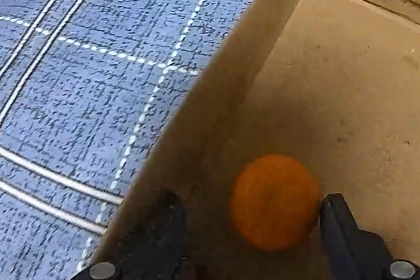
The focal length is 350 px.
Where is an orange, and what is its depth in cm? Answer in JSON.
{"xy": [275, 203], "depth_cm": 11.3}
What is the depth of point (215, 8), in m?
0.189
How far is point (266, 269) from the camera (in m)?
0.125
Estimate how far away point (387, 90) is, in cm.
16.9
